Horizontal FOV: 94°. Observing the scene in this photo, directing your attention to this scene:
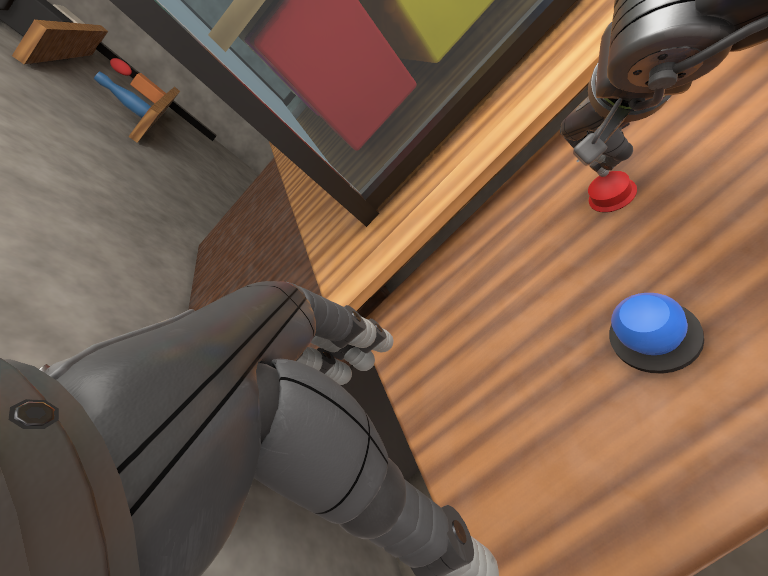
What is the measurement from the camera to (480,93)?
63.5cm

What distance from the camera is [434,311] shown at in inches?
21.47

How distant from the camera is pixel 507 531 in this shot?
0.344 meters

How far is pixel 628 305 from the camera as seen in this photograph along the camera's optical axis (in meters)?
0.323

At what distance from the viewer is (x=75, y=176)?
4.884 feet

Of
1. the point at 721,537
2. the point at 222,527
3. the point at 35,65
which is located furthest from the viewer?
the point at 35,65

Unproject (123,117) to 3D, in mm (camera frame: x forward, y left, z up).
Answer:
(2323, 1681, 1100)

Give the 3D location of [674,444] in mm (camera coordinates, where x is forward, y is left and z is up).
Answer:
(298, -241, -130)

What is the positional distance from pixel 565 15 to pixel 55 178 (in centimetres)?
175.4

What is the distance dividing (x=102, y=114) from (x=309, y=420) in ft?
9.275

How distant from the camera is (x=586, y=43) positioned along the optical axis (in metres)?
0.522

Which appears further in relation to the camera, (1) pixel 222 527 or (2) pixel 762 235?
(2) pixel 762 235

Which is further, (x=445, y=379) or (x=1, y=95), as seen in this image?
(x=1, y=95)

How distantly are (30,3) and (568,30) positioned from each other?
291.1 centimetres

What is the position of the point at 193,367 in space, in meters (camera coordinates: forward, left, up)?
(0.061, 0.032, -0.014)

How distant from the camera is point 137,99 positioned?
2.269 metres

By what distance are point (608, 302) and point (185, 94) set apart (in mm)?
4139

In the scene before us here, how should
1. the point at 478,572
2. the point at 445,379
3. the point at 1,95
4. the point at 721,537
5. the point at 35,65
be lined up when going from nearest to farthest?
the point at 478,572, the point at 721,537, the point at 445,379, the point at 1,95, the point at 35,65

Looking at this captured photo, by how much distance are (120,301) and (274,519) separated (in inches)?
33.03

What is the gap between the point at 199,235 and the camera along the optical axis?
1919mm

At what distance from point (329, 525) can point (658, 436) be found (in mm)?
1125

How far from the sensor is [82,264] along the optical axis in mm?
1173
